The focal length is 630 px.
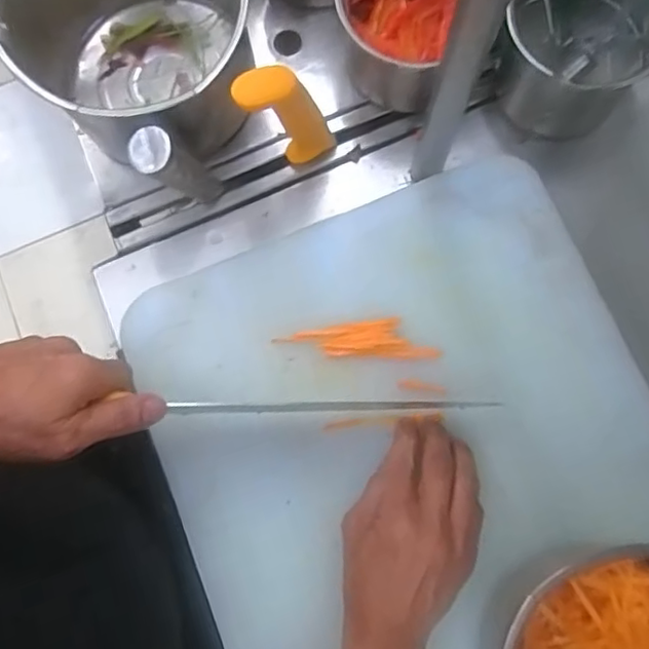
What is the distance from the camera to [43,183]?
4.341ft

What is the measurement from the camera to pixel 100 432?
37.2 cm

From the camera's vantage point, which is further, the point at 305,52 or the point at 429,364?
the point at 305,52

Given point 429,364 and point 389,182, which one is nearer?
point 429,364

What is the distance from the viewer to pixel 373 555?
396mm

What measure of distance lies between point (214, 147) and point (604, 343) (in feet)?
1.127

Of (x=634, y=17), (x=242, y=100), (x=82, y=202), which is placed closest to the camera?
(x=242, y=100)

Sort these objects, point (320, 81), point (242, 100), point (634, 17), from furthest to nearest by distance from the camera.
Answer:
point (320, 81) → point (634, 17) → point (242, 100)

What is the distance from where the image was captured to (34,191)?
1.333 metres

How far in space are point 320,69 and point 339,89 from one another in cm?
2.7

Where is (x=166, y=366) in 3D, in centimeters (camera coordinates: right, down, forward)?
(-11.9, 3.1, 47.7)

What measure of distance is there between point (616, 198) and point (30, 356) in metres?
0.502

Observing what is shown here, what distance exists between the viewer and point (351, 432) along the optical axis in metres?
0.457

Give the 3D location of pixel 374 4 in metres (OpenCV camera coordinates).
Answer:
(0.041, -0.263, 0.502)

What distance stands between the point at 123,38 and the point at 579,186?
0.426m

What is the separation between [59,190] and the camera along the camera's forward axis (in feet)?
4.317

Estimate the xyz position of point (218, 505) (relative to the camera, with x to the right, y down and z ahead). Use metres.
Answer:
(-0.076, 0.128, 0.453)

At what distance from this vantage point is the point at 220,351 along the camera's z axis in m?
0.473

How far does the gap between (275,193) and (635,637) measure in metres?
0.397

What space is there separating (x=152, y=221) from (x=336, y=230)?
15.8cm

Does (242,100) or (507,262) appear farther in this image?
(507,262)

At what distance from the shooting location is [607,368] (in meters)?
0.463

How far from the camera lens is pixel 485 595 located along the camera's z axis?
0.434m
